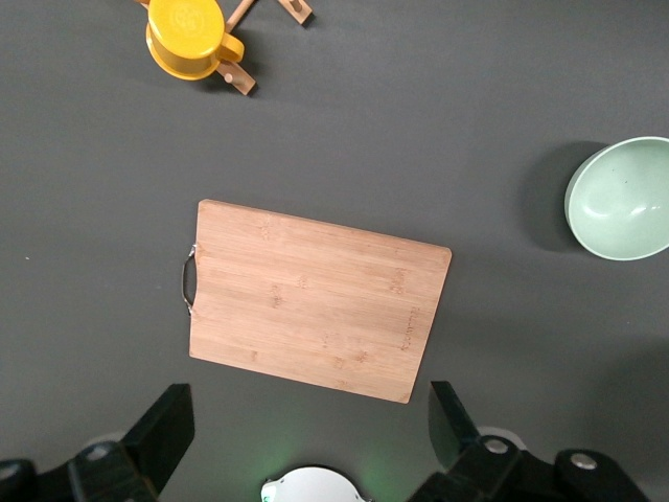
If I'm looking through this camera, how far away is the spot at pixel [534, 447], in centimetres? 60.2 cm, roughly.
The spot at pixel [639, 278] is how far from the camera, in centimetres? It's about 51.0 cm away.
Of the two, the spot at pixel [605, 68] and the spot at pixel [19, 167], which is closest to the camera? It looks like the spot at pixel [605, 68] is nearer.
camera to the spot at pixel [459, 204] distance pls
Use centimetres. Looks like 50.5 cm.
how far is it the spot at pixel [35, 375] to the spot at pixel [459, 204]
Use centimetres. Just about 71.3 cm.
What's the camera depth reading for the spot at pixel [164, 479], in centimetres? Looks like 12.8 cm.
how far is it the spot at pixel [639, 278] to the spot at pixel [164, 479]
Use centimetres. About 58.4 cm.
